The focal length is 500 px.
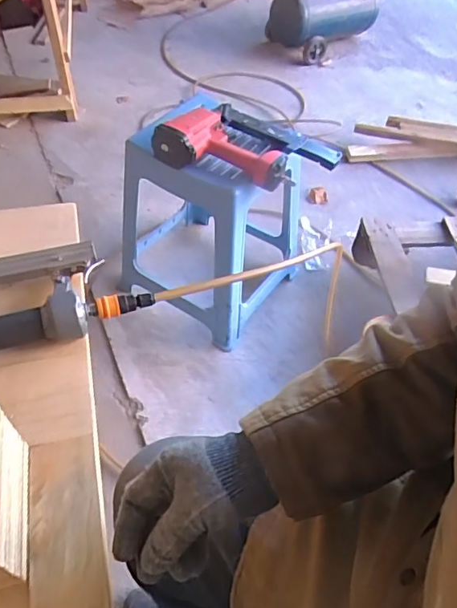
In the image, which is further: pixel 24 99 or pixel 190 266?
pixel 24 99

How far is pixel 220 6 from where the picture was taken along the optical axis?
2025 mm

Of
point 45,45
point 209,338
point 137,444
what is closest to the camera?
point 137,444

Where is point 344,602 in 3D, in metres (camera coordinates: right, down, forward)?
(0.094, 0.242, 0.411)

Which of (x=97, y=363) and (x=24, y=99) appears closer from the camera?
(x=97, y=363)

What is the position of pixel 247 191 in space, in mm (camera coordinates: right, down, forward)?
(38, -223, 990)

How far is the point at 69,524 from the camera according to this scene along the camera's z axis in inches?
17.39

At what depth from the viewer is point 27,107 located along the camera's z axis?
1625 millimetres

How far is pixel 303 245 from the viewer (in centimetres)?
143.0

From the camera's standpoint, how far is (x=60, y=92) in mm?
1603

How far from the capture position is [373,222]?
50.69 inches

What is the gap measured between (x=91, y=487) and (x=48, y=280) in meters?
0.257

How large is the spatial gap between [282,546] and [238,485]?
0.144m

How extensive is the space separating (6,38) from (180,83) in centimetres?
61.4

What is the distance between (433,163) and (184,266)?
0.909m

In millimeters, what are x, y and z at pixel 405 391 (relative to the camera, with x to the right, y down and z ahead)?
(136, 67, 386)

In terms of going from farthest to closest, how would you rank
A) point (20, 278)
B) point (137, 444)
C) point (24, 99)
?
point (24, 99) > point (137, 444) > point (20, 278)

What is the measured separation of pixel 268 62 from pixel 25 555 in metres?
1.817

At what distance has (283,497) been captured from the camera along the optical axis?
15.50 inches

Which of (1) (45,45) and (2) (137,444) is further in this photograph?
(1) (45,45)

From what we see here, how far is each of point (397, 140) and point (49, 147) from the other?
114.1 cm

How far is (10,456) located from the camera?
16.72 inches

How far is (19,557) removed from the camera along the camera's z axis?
1.307 ft
